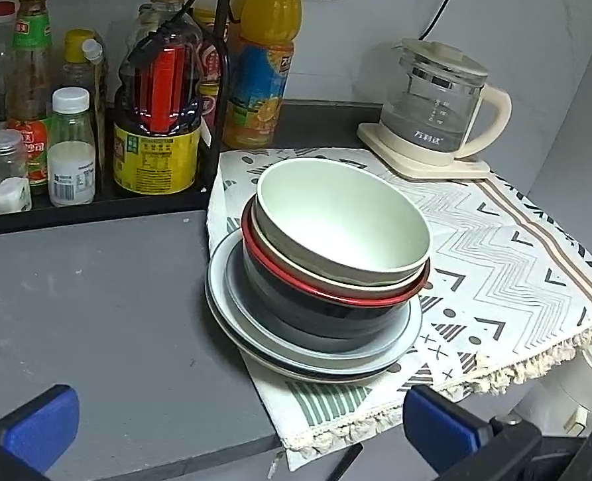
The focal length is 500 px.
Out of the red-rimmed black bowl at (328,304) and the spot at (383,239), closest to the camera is the red-rimmed black bowl at (328,304).
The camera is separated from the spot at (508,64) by 97.9cm.
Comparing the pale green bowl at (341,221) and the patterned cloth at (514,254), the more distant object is the patterned cloth.
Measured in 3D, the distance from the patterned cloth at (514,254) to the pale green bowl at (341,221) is 34.3cm.
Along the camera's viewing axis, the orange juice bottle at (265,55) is 61.4cm out.
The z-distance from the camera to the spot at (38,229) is 47.8cm.
